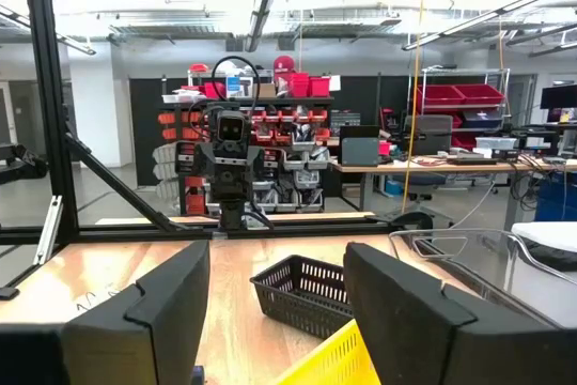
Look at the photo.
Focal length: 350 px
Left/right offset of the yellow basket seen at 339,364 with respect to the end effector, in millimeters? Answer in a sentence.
I need to move sideways to line up with the yellow basket seen at 339,364, and the move is 81 mm to the right.
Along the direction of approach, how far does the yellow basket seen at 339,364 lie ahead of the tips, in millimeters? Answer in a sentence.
The along-axis distance from the fingertips to the yellow basket seen at 339,364 works out to 152 mm.
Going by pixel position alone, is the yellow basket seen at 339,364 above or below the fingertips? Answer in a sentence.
In the photo, the yellow basket seen at 339,364 is below the fingertips.
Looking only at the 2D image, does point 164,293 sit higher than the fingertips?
No.
